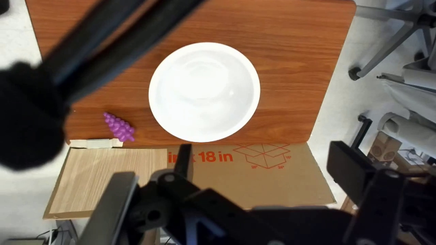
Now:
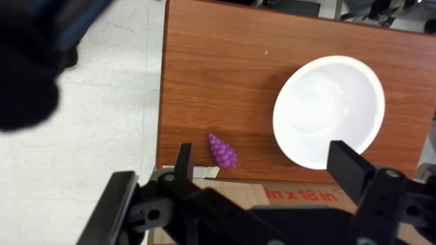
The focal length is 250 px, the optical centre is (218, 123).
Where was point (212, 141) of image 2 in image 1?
[106, 120]
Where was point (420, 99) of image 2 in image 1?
[315, 67]
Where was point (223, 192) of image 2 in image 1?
[128, 160]
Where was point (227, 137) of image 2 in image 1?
[124, 113]
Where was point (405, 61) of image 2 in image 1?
[297, 30]
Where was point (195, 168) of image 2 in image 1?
[98, 140]
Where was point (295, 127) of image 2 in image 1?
[188, 102]
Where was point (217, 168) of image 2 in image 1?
[122, 139]
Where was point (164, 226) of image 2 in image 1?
on the gripper
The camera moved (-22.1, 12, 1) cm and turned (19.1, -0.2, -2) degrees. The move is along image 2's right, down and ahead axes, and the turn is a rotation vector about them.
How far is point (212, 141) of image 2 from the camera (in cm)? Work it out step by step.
Match in image 1: (106, 120)
Lens distortion: small
With the camera's turn undone = (106, 120) rotated by (-19.1, 0.2, 2) degrees = (100, 202)
Shift in x = 100 - 212 = -112 px
Pixels from centre = 100 - 218 = -118 px
Depth = (focal length * move right - pixels from centre * move ahead) / shift = (250 * (-22.1) - (-118) * 1) / (-112) = (-5525 - (-118)) / (-112) = -5407 / (-112) = 48.3 cm
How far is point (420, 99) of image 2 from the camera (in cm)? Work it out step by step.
Match in image 1: (315, 67)
Lens distortion: small
With the camera's turn undone = (315, 67) rotated by (-19.1, 0.2, 2) degrees = (315, 155)
Shift in x = 315 - 420 = -105 px
Pixels from centre = 315 - 218 = 97 px
Depth = (focal length * move right - pixels from centre * move ahead) / shift = (250 * (-22.1) - 97 * 1) / (-105) = (-5525 - 97) / (-105) = -5622 / (-105) = 53.5 cm
